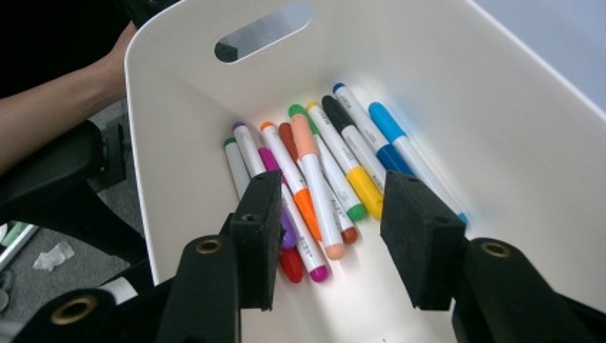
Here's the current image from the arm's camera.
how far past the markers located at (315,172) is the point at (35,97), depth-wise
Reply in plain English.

The point at (35,97) is 57 mm farther back.

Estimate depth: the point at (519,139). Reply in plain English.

The camera is 162 mm from the point at (519,139).

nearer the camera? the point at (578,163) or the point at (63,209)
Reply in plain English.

Should be the point at (578,163).

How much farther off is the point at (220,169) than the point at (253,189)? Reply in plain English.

174 mm, approximately.

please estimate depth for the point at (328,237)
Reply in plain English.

It's 241 mm away.

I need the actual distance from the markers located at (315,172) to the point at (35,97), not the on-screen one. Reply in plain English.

About 312 mm apart.

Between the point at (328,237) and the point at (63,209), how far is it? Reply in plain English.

Around 365 mm, point to point.

